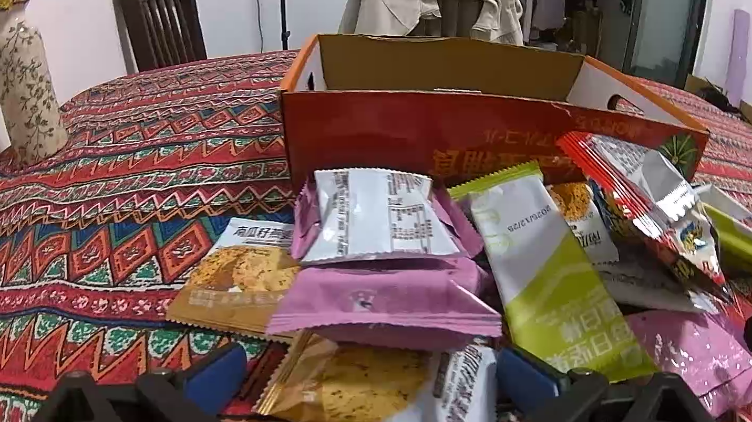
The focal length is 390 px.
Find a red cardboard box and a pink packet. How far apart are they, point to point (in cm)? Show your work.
Red cardboard box: at (456, 109), depth ≈ 21.1 cm
Pink packet: at (404, 304), depth ≈ 12.5 cm
Difference in the image plane ≈ 10.5 cm
Depth difference = 21.1 - 12.5 = 8.6 cm
Straight-line distance = √(difference in the image plane² + depth difference²) = √(10.5² + 8.6²) = 13.6 cm
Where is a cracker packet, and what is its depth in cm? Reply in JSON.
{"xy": [401, 401], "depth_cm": 12.2}
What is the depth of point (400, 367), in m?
0.130
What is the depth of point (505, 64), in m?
0.397
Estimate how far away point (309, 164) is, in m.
0.231
